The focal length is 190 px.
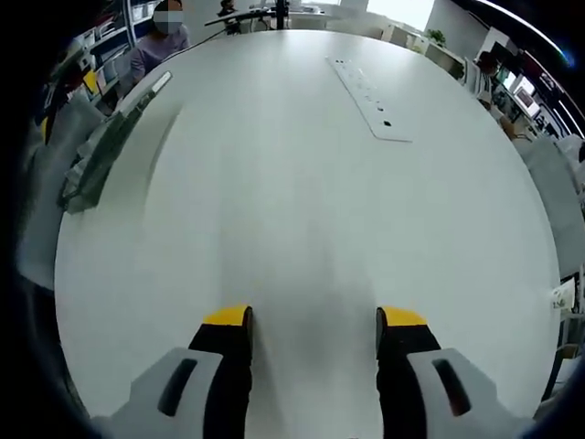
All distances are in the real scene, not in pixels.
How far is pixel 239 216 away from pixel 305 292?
0.260 ft

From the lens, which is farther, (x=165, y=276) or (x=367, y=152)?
(x=367, y=152)

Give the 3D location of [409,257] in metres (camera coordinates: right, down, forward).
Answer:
(0.089, 0.031, 0.147)

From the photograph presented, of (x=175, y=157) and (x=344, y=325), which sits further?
(x=175, y=157)

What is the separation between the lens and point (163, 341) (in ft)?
0.33

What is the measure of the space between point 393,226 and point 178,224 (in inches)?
7.49

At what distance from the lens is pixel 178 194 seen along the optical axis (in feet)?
0.51

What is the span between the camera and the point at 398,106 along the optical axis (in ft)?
0.80

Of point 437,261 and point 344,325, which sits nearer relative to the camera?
point 344,325

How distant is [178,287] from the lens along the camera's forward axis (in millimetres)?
123

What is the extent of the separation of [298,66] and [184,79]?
9.95 inches

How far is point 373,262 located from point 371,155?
112mm

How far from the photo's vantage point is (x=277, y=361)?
109 millimetres

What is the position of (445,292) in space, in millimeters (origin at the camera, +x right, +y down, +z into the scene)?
(128, 65, 135)

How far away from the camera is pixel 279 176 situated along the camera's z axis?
169 mm

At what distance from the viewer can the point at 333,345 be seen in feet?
0.38

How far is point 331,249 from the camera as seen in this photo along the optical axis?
14.6 cm

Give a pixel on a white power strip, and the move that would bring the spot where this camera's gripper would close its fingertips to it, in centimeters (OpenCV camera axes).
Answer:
(370, 101), offset (8.5, -23.8, 11.1)
